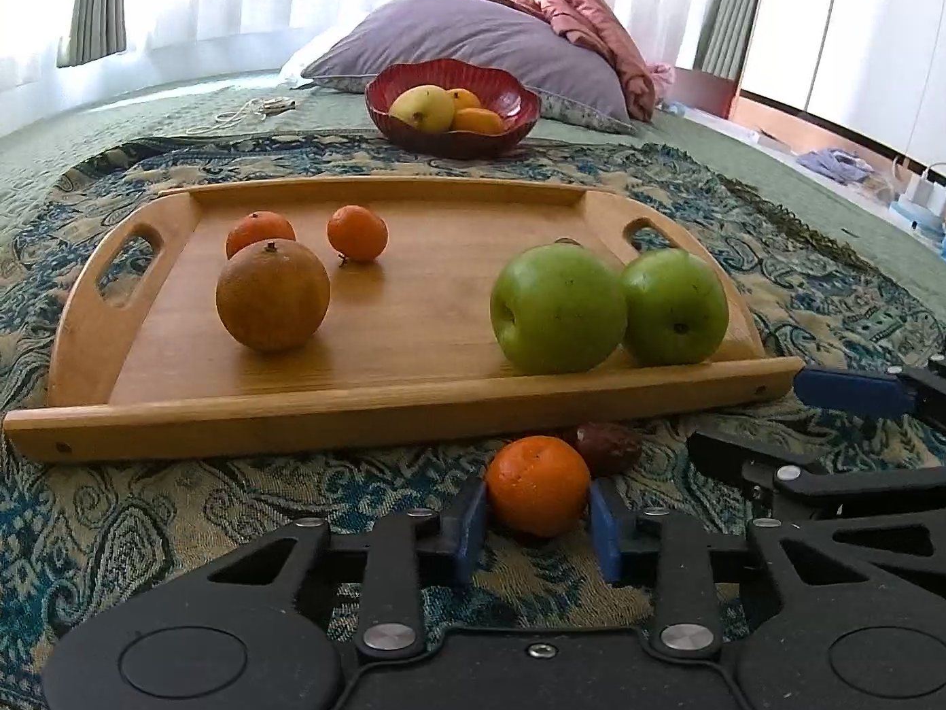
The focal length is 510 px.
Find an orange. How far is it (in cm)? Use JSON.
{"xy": [537, 479], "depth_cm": 14.4}
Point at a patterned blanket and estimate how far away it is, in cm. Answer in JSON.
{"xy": [847, 319], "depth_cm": 36.4}
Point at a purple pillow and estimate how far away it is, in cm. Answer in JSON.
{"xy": [575, 83], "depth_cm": 86.4}
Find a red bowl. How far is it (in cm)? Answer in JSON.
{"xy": [500, 92], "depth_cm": 60.7}
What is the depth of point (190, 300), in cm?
22.3
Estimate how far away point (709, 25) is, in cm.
149.9
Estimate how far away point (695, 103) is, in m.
1.73
